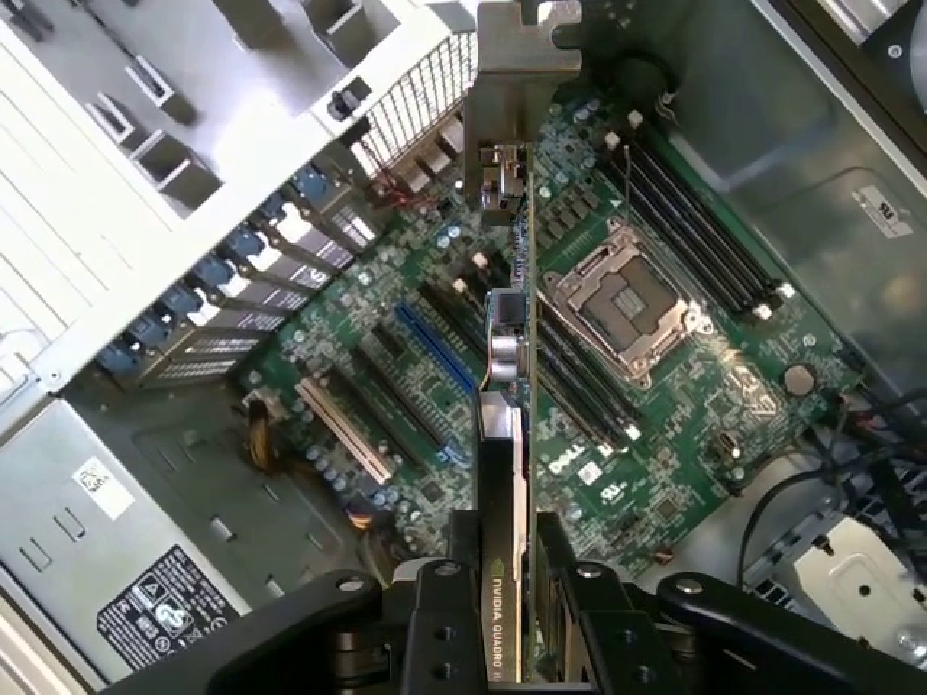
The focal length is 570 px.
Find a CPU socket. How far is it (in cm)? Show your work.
Position in the image: (619, 300)
Edge pixels: (584, 258), (666, 352)
Span in the image = sqrt((666 - 584)^2 + (352 - 258)^2) = 125 px
Real span ≈ 8.2 cm
Distance from the camera = focal length * real span / span in the image = 570 * 8.2 / 125 = 37.4 cm
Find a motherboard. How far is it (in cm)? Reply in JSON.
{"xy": [687, 362], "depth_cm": 37.9}
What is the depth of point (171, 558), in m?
0.240
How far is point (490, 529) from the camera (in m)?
0.154
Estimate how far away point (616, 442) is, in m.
0.372
